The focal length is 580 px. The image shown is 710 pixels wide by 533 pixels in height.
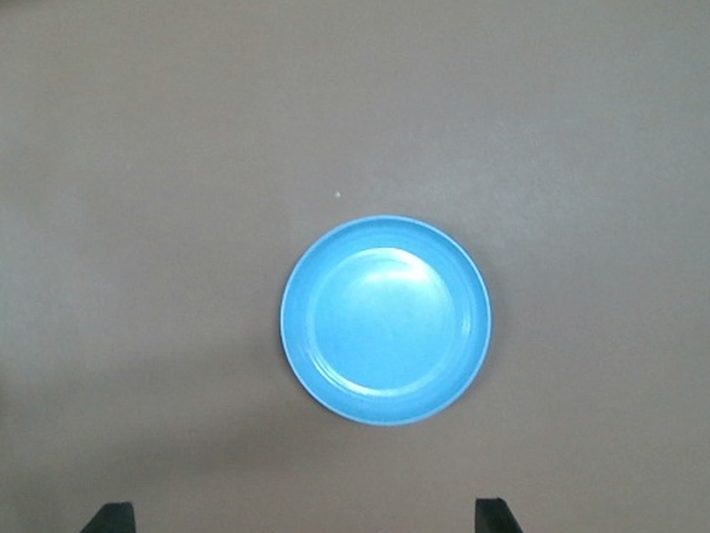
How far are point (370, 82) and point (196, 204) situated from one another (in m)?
0.206

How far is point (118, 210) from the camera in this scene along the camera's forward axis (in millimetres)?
569

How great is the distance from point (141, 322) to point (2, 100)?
26.2cm

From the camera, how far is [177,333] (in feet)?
1.860

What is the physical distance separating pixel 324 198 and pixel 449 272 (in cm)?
14.0

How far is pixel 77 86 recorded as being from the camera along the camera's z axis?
1.869ft

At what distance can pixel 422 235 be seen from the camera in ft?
1.813

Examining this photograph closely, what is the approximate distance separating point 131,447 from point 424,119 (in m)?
0.437

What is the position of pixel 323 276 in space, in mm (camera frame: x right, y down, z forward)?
(-31, 10, 555)

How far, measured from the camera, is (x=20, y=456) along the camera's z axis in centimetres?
57.2

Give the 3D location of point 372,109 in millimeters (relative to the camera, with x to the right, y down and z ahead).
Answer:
(16, -151, 562)

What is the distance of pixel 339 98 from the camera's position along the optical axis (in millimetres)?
563

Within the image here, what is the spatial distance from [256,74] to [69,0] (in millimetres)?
200

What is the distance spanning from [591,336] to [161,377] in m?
0.426

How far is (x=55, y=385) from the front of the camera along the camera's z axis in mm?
571

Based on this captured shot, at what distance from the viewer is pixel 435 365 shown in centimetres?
55.3

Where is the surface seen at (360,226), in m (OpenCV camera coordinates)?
(0.005, -0.038, 0.551)

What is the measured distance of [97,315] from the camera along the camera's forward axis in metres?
0.569
